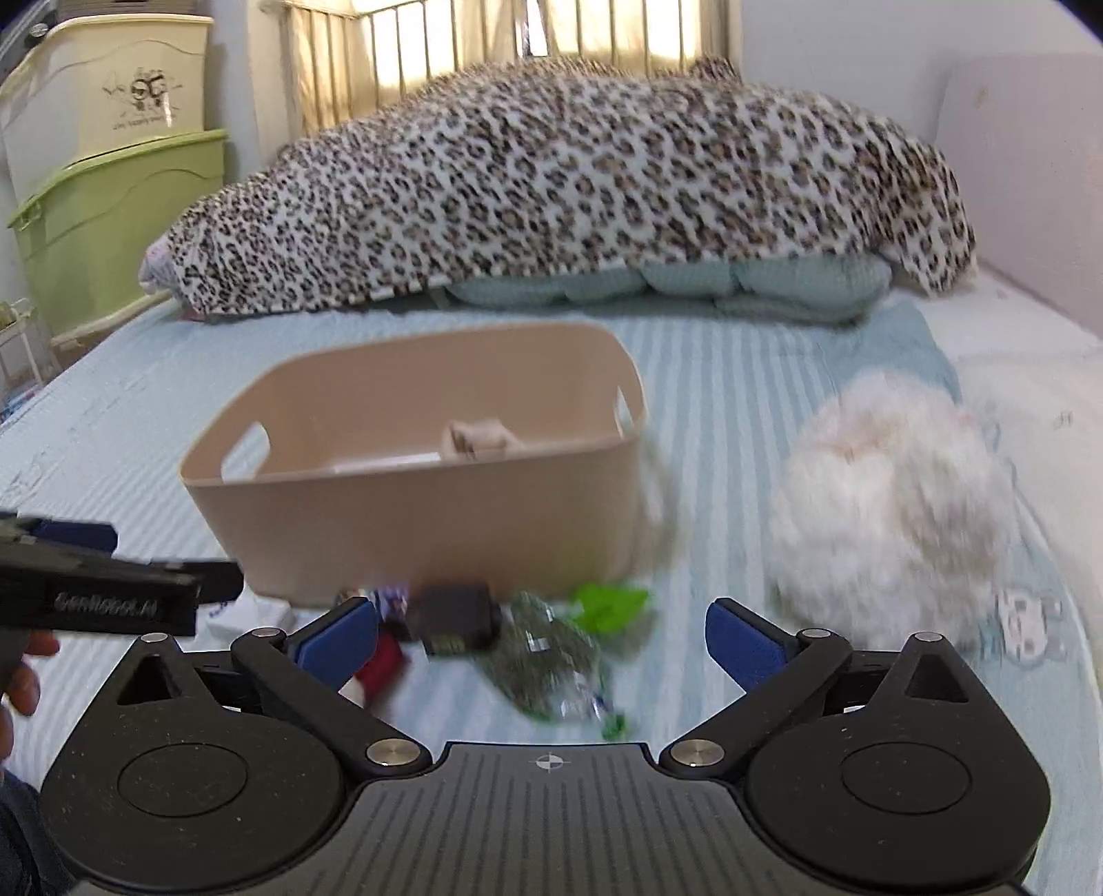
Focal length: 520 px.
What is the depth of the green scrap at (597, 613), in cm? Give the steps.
True span ≈ 4.3 cm
Edges: (568, 613), (644, 613)
Span in pixels = 644 - 568 = 76 px
Depth = focal length × true span / span in pixels = 520 × 4.3 / 76 = 29.4 cm
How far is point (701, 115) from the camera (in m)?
0.542
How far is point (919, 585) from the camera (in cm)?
22.2
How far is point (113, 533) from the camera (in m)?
0.209
